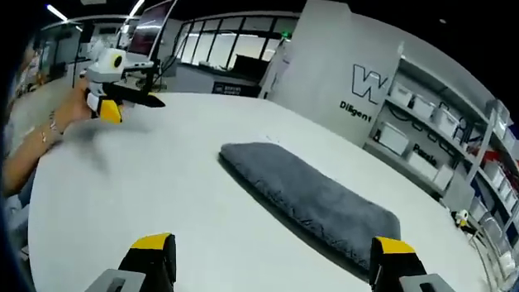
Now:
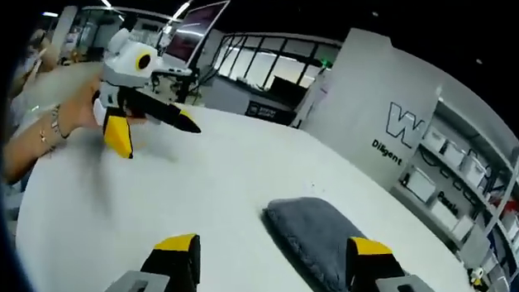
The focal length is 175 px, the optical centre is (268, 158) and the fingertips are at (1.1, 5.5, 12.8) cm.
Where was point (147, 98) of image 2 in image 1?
[123, 88]
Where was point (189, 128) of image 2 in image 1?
[157, 104]
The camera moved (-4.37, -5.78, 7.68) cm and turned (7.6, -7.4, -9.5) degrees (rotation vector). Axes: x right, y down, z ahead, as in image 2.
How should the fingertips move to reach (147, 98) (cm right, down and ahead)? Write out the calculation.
Match in image 1: (123, 88)
Lens distortion: too large to triangulate
Depth by eye ~ 21.4 cm
Right of the camera ~ -19.0 cm
Down from the camera ~ -9.6 cm
Offset = (right, down, depth) - fingertips = (-19.0, -9.6, 21.4) - (1.1, 5.5, 12.8) = (-20.1, -15.1, 8.6) cm
Between the fingers? no
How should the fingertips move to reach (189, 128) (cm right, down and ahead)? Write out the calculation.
Match in image 1: (157, 104)
Lens distortion: too large to triangulate
Depth by eye ~ 26.2 cm
Right of the camera ~ -12.9 cm
Down from the camera ~ -4.9 cm
Offset = (right, down, depth) - fingertips = (-12.9, -4.9, 26.2) - (1.1, 5.5, 12.8) = (-14.0, -10.4, 13.4) cm
Between the fingers? no
